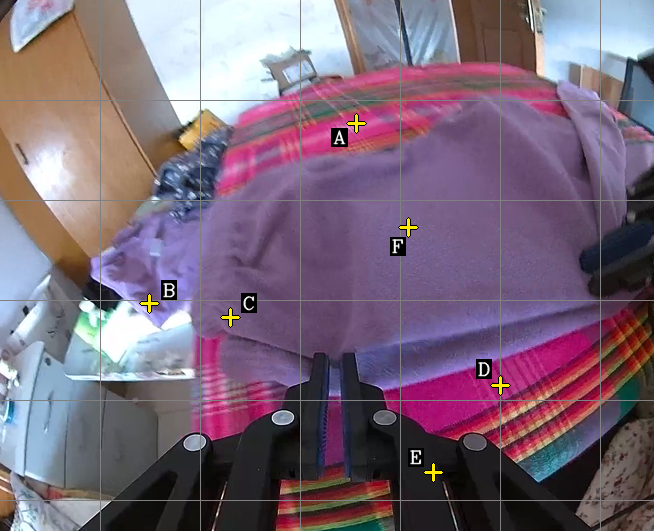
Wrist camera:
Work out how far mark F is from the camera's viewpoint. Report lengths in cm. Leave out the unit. 15.2
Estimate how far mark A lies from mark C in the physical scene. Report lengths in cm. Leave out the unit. 30.9
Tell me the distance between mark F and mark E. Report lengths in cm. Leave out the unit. 12.4
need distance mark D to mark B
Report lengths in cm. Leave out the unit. 39.9
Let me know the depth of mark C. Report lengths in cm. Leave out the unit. 13.8
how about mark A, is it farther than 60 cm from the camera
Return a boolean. false
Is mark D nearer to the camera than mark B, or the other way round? mark D
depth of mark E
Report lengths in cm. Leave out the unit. 5.1
